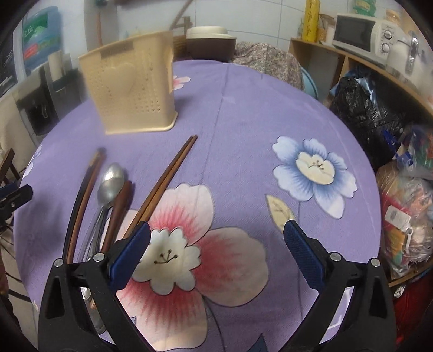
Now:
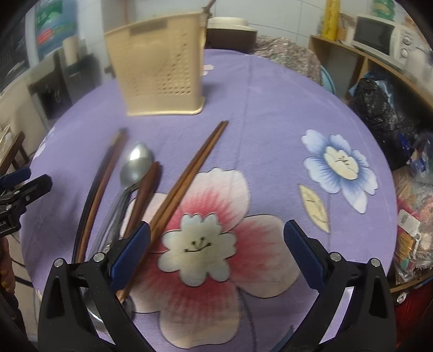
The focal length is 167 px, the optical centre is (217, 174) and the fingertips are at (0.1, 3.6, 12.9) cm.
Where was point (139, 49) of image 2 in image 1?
[110, 71]
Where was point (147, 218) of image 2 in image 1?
[121, 233]
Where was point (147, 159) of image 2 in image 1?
[120, 178]
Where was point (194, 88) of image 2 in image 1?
[163, 106]
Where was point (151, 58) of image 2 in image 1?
[121, 80]
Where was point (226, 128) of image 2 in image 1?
[195, 142]
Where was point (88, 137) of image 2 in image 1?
[71, 158]
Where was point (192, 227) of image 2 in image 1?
[160, 240]
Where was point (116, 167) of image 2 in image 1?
[95, 186]
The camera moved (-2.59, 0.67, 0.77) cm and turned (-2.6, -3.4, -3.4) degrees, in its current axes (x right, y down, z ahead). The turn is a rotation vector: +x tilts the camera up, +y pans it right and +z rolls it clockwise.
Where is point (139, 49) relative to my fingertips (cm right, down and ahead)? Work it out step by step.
In image 1: (110, 71)
Lens distortion: too large to triangulate
Depth ~ 15.4 cm
Right of the camera ~ -10.2 cm
Down from the camera ~ -16.4 cm
From the fingertips = (right, down, depth) - fingertips = (-10.2, -16.4, 15.4) - (0.1, 3.6, 12.9) = (-10.3, -20.0, 2.5) cm
Between the fingers? no
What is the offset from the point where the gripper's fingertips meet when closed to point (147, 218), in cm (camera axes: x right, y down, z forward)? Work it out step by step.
In image 1: (121, 233)
Lens distortion: too large to triangulate
Depth ~ 14.0 cm
Right of the camera ~ -6.4 cm
Down from the camera ~ 4.0 cm
From the fingertips = (right, down, depth) - fingertips = (-6.4, 4.0, 14.0) - (0.1, 3.6, 12.9) = (-6.5, 0.4, 1.1) cm
Between the fingers? no
